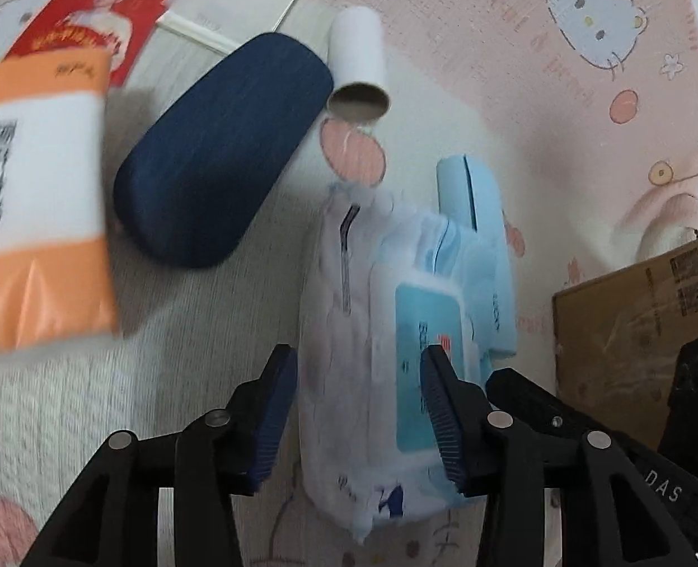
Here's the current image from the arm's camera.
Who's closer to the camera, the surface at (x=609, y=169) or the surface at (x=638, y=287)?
The surface at (x=638, y=287)

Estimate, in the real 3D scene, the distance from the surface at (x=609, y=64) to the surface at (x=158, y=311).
55.5 cm

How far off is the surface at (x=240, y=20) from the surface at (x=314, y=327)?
20.5 cm

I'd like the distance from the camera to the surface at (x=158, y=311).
12.6 cm

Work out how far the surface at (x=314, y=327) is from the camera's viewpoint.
14.1 cm

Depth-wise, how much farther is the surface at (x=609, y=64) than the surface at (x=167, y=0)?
15.5 cm

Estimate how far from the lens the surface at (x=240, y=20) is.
17.5 cm

